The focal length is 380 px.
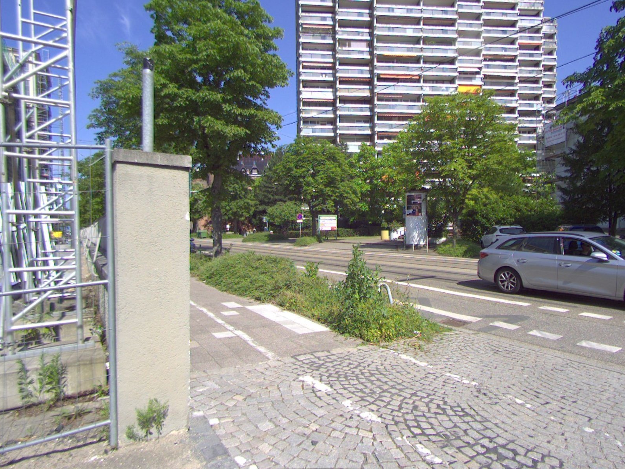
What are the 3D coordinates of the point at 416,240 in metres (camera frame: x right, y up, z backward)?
(7.41, -0.45, -27.18)

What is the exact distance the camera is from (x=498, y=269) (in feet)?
30.4

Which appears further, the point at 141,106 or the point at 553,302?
the point at 553,302

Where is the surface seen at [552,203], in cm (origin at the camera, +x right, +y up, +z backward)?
(1745, 221, -2755)

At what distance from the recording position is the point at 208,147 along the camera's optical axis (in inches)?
540

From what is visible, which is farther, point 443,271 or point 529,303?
point 443,271

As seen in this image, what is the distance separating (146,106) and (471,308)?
683cm

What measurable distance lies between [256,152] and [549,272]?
9.95 metres

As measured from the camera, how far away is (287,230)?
55890mm

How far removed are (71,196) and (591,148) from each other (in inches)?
959

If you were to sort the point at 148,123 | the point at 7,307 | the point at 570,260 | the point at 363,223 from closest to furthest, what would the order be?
the point at 148,123 < the point at 7,307 < the point at 570,260 < the point at 363,223

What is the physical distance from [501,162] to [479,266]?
15554mm

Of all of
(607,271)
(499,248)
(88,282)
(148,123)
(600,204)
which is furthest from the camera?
(600,204)

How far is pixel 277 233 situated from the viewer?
49529 millimetres

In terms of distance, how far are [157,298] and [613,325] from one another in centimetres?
842

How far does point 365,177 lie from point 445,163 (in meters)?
30.0

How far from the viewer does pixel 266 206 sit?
58027mm

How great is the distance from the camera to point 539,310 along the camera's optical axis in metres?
7.09

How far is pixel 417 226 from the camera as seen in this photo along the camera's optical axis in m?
27.1

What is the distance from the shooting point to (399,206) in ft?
108

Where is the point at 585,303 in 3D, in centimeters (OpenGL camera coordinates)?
(547, -132, -756)

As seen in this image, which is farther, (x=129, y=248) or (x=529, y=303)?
(x=529, y=303)

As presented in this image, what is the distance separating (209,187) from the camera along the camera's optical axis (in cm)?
1451
